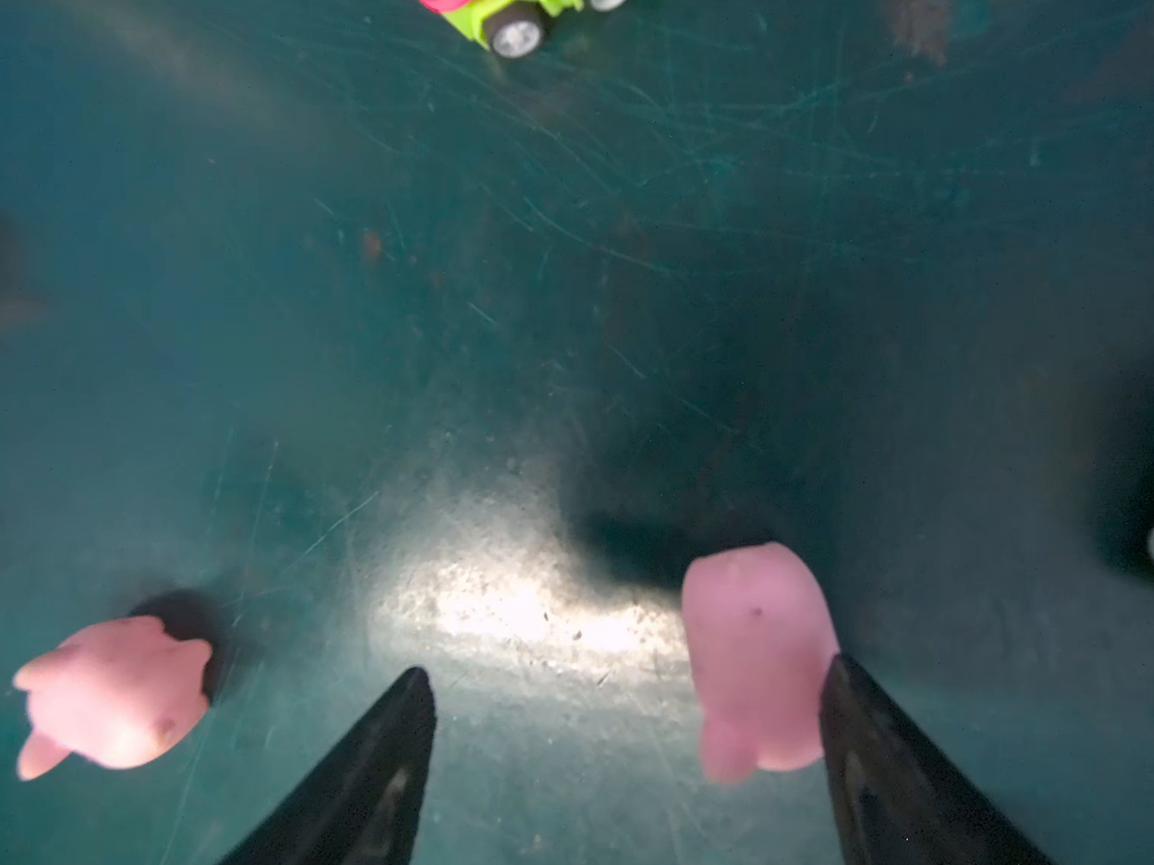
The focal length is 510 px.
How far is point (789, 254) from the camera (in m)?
0.114
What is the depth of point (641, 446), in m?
0.124
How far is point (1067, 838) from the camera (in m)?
0.113
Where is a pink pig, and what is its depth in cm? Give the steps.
Location: (756, 615)
Edge pixels: (692, 670), (837, 652)
Span in pixels = √((837 − 692)² + (670 − 652)²) = 146 px
Actual span ≈ 2.8 cm
Distance from the camera = focal length × actual span ÷ span in pixels = 510 × 2.8 ÷ 146 = 9.8 cm
